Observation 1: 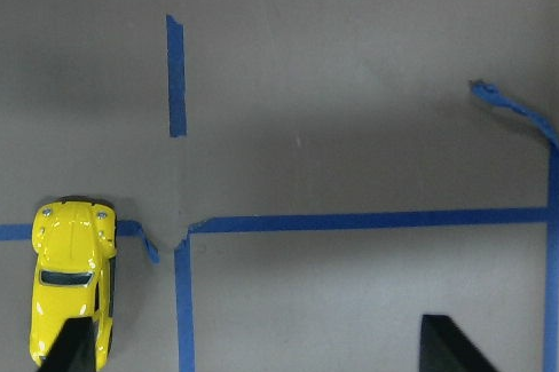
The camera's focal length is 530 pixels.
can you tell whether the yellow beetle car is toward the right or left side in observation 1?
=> left
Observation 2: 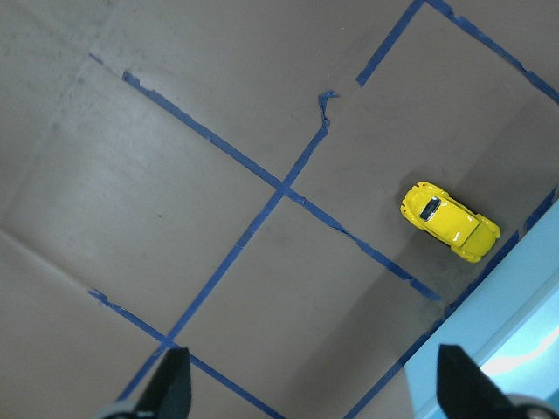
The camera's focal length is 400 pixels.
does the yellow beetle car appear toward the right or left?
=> right
